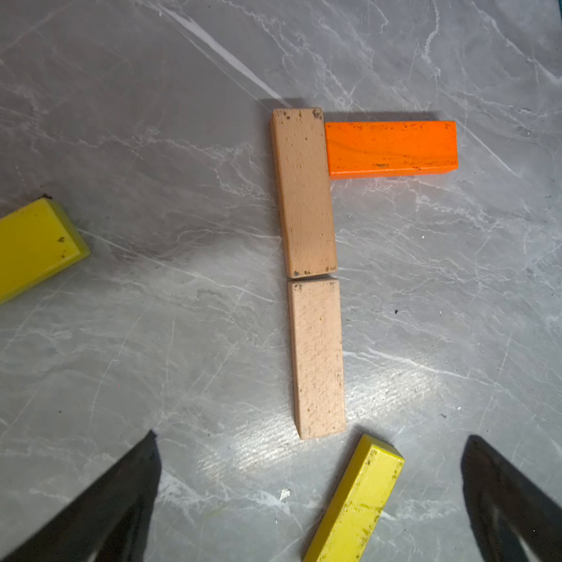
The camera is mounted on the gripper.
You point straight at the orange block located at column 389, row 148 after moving 1.8 in to the right and 2.6 in up.
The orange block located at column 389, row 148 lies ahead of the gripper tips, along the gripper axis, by 5.5 in.
